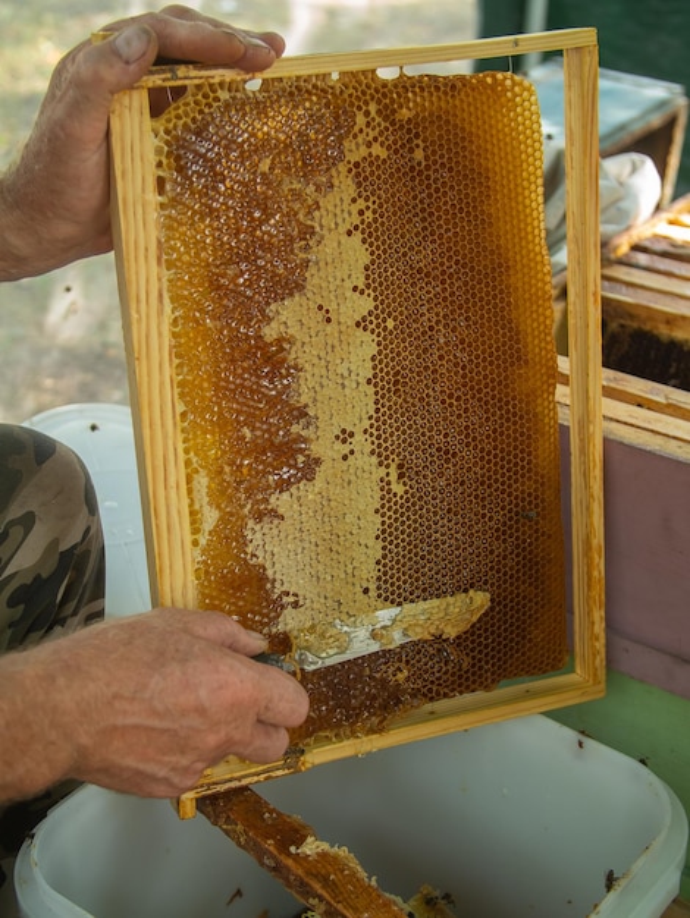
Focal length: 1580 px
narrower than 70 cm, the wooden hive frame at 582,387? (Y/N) Y.
